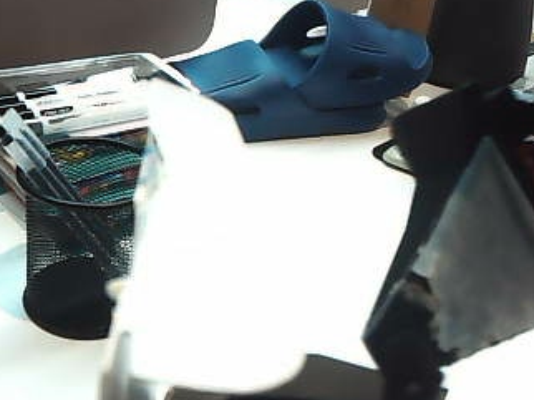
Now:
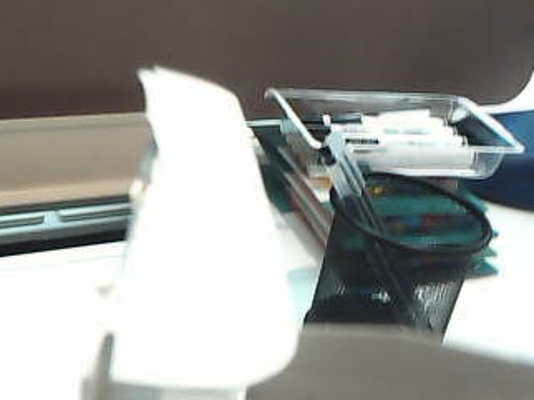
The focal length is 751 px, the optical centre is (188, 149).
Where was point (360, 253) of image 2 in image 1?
[59, 221]
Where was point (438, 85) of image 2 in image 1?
[131, 43]
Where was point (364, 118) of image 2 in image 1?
[58, 88]
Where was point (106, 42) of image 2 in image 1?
out of view
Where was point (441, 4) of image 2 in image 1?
out of view
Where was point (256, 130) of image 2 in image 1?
out of view
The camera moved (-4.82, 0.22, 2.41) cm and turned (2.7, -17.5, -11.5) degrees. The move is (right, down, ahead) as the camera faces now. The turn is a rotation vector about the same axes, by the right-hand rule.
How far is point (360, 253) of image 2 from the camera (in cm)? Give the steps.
In image 1: (59, 221)
Lens distortion: small
With the camera's turn undone = (59, 221) rotated by (-2.7, 17.5, 11.5) degrees = (273, 252)
Shift in x = 273 − 360 = -87 px
Pixels from centre = 273 − 188 = 85 px
Depth = (focal length × move right − pixels from centre × move ahead) ÷ shift = (751 × (-4.82) − 85 × 2.41) ÷ (-87) = (-3619.82 − 204.85) ÷ (-87) = -3824.67 ÷ (-87) = 44.0 cm
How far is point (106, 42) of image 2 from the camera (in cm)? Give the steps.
In image 1: out of view, so can't triangulate
Estimated depth ≈ 59.9 cm
